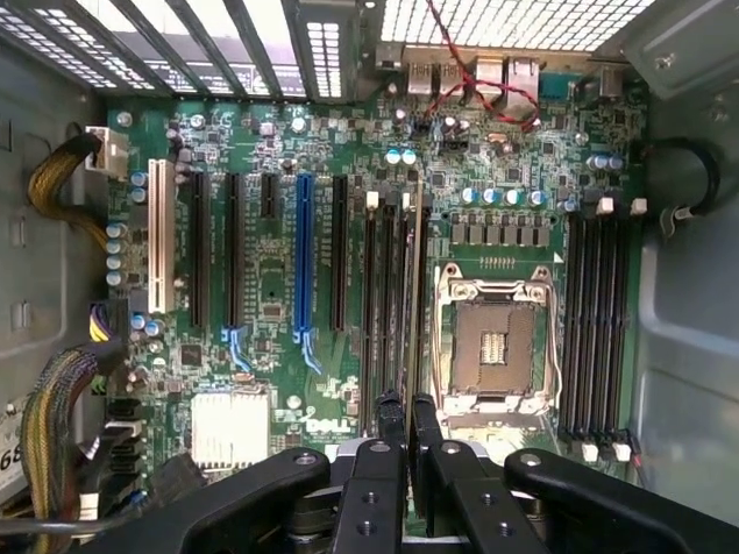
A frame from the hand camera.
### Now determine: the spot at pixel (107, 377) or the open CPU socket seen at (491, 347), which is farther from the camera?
Probably the open CPU socket seen at (491, 347).

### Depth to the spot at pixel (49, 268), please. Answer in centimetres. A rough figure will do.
22 cm from the camera.

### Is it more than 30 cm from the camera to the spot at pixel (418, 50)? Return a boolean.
false

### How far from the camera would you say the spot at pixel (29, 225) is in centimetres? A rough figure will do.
Roughly 21 cm.

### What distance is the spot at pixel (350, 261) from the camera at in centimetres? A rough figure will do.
Close to 27 cm.

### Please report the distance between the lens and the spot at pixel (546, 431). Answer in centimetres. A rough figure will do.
It's 28 cm away.

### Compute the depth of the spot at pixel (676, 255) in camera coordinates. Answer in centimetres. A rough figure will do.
26 cm from the camera.

